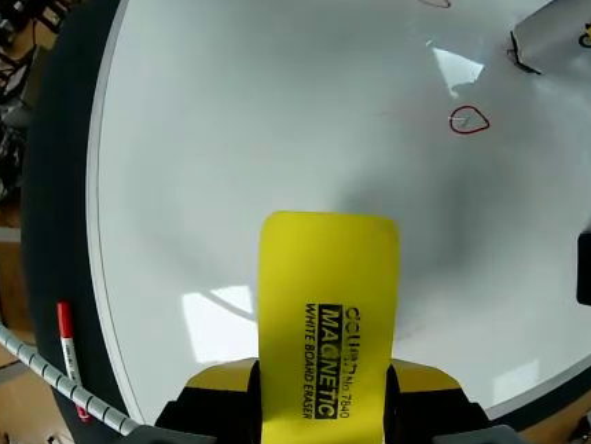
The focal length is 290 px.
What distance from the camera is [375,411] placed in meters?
0.083

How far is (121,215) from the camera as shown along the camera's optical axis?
0.220 m

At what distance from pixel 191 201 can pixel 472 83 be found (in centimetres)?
26.1

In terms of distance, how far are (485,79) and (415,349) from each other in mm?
249

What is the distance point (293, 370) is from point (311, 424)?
0.073 ft

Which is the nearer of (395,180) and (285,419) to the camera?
(285,419)

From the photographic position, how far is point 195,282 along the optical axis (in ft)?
0.687

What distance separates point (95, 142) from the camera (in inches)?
9.08

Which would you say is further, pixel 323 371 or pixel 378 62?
pixel 378 62

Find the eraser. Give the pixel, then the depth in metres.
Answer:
[329,341], 0.086 metres

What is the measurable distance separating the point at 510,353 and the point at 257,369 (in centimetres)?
22.8

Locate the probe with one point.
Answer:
(577, 17)

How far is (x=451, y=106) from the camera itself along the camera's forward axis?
204 mm

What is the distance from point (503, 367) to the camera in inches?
7.10

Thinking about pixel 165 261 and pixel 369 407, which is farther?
pixel 165 261

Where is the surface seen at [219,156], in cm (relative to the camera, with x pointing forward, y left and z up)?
(21.6, 6.0, 5.1)

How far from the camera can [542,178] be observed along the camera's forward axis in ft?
0.626

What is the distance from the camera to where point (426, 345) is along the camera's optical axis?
0.624 feet

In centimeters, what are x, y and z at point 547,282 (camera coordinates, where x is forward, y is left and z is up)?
(18.3, -22.5, -5.2)
